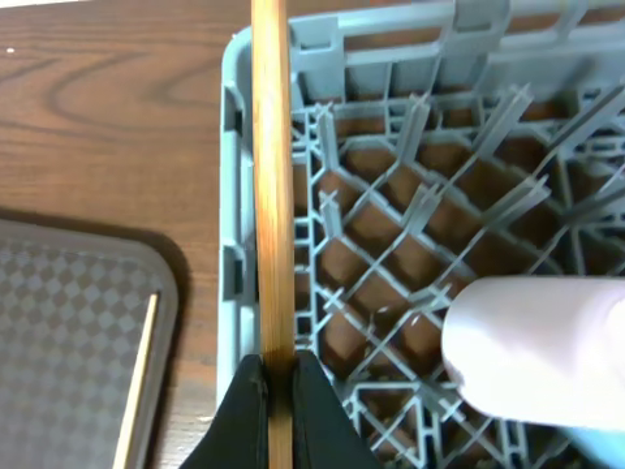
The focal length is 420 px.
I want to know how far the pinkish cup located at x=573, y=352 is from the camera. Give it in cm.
It's 16.5 cm away.
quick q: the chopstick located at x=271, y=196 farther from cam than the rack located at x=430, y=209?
Nope.
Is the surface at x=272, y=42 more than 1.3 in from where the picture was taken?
Yep.
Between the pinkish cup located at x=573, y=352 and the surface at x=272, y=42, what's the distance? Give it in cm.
Best guess: 15.7 cm.
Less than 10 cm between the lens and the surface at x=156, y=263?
Nope.
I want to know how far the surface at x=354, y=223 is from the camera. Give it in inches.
It's about 12.6 in away.
